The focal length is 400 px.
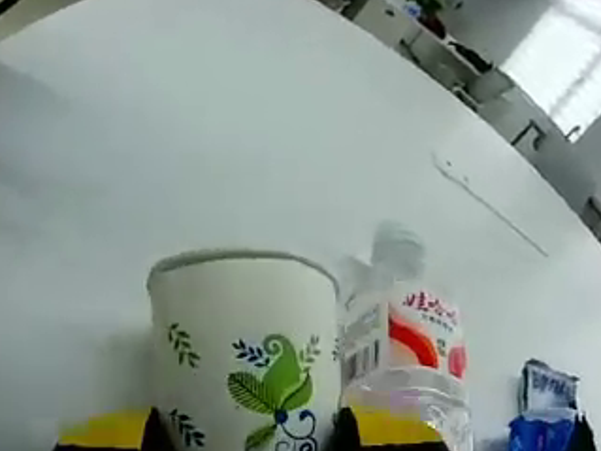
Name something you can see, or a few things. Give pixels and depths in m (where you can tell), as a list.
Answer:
- white paper cup (243, 387): 0.087 m
- white table (108, 165): 0.214 m
- clear water bottle (406, 344)

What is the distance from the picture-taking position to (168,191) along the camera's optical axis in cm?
22.6

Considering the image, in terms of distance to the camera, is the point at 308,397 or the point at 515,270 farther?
the point at 515,270

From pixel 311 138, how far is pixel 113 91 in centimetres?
18.3

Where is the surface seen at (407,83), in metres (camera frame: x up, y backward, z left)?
(0.290, -0.769, -0.228)

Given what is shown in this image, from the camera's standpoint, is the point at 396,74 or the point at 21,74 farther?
the point at 396,74

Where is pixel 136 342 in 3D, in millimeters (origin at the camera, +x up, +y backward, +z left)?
(-52, -159, 71)

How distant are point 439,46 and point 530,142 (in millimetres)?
1147

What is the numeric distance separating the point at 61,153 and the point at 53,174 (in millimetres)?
18

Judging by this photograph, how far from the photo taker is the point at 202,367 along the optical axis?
0.089m

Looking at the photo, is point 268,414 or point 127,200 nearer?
point 268,414

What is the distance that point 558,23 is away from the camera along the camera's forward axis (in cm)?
346.1

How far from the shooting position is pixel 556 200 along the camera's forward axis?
1.080 meters

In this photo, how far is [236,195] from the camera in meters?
0.257

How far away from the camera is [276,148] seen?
12.66 inches

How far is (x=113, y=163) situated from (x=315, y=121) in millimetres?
228

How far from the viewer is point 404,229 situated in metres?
0.353

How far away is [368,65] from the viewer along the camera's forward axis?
68.8 centimetres
